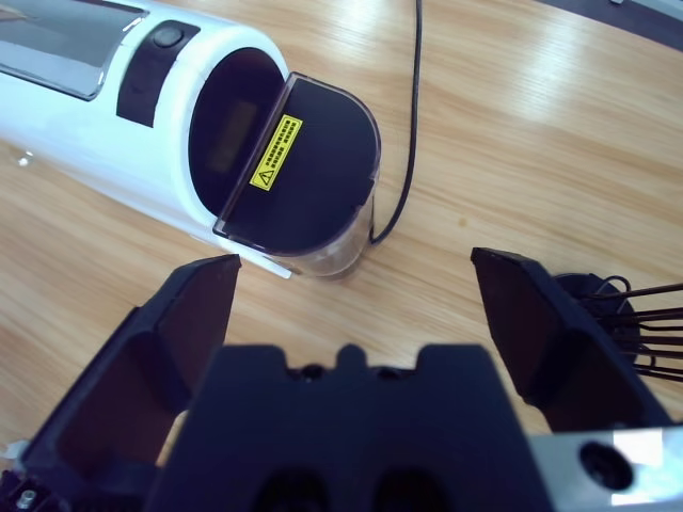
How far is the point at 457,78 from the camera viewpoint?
1.174 feet

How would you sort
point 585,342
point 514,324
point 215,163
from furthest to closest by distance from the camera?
point 215,163 → point 514,324 → point 585,342

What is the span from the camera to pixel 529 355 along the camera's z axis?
0.085m

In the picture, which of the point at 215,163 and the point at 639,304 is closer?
the point at 215,163

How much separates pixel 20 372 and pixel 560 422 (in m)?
0.504

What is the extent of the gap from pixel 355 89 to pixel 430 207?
6.53 inches

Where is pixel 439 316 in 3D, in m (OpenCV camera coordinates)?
(0.089, 0.046, 0.319)

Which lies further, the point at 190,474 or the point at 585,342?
the point at 585,342

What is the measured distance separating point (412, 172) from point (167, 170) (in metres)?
0.260

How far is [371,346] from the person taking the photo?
319mm

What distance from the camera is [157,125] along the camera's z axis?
128 millimetres

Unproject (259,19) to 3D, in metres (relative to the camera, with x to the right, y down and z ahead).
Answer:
(-0.113, -0.314, 0.392)

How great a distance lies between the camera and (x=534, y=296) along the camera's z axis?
0.084m

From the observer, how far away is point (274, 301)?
334 mm

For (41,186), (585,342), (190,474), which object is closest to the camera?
(190,474)

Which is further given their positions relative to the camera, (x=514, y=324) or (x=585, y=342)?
(x=514, y=324)

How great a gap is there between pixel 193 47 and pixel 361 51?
1.013 feet

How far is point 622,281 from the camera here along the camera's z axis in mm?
286

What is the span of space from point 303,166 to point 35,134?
0.138 meters

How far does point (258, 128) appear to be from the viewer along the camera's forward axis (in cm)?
18.0

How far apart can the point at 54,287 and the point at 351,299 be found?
34.0 centimetres

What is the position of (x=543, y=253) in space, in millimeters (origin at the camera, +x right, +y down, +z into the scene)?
(195, -18, 320)

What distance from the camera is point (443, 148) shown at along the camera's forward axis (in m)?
0.346
